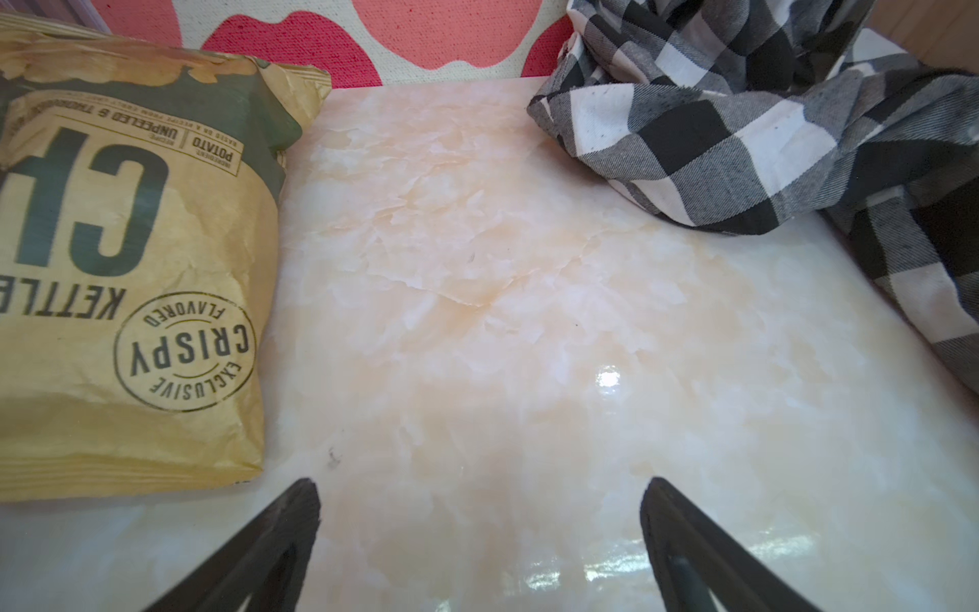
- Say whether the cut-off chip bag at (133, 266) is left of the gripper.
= Yep.
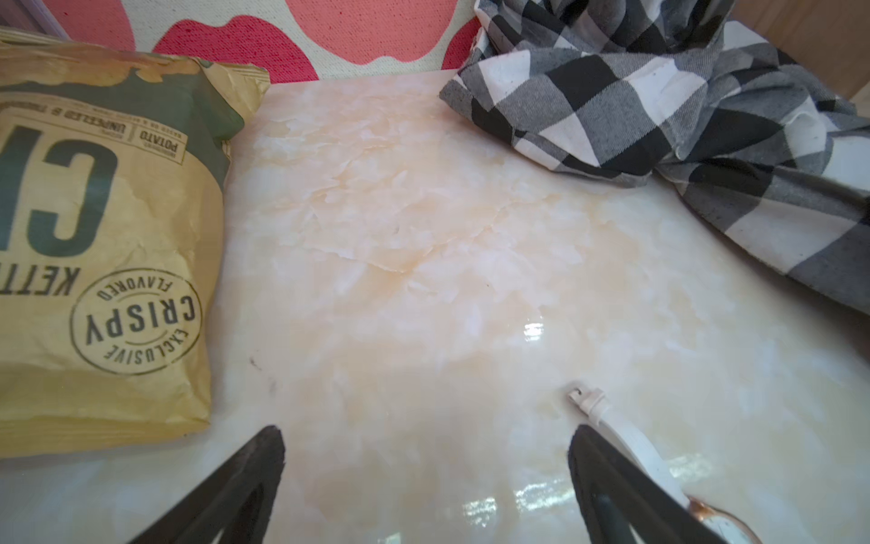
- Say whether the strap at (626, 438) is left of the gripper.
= Nope.
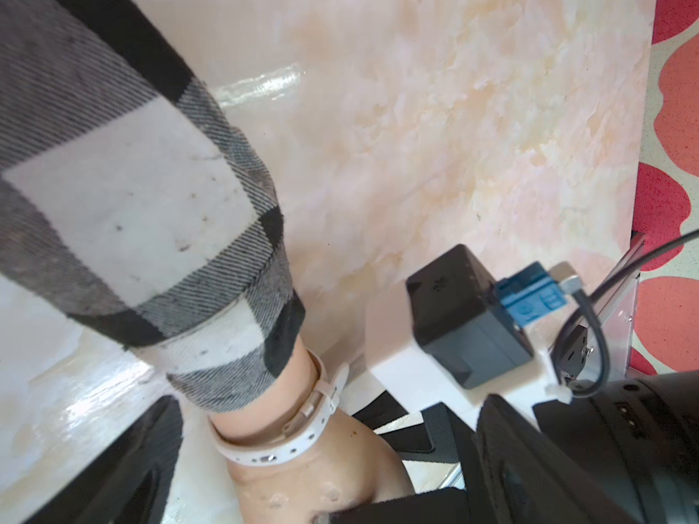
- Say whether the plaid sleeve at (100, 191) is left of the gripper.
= Yep.
